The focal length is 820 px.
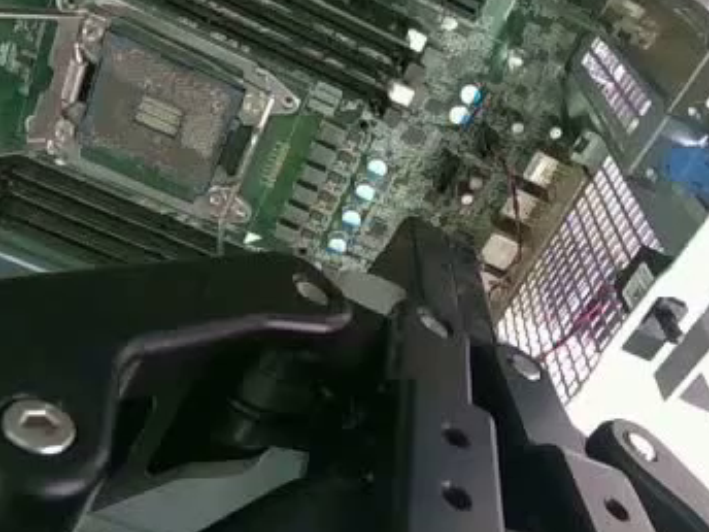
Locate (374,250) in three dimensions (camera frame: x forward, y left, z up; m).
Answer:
(0.377, -0.009, 0.007)

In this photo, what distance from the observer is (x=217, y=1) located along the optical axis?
1.068 ft

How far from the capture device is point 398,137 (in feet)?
1.151

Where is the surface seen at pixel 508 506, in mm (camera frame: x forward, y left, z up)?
(103, -20, -31)

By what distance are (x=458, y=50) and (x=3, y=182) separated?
0.204 m

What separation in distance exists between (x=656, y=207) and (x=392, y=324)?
0.164 metres

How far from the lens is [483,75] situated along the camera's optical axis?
33.5 cm

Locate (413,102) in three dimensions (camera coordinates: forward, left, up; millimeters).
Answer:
(340, -24, 67)

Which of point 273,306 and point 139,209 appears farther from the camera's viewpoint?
point 139,209

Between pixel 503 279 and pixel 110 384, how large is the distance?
28.2 centimetres

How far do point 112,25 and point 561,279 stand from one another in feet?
0.663

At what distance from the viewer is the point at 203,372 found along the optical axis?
0.323 ft

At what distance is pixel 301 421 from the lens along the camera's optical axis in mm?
110

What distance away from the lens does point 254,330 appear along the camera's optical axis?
9.9cm

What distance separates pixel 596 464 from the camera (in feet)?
0.324

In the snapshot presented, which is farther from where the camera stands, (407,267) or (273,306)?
(407,267)

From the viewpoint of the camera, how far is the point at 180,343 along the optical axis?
0.091 meters

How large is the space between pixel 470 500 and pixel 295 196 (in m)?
0.284

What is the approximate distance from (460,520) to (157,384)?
0.037 m

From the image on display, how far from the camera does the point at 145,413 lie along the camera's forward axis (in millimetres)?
94

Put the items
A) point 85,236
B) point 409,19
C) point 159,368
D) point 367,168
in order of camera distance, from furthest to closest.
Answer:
1. point 85,236
2. point 367,168
3. point 409,19
4. point 159,368

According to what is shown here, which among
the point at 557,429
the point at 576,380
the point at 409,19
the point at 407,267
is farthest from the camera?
the point at 409,19
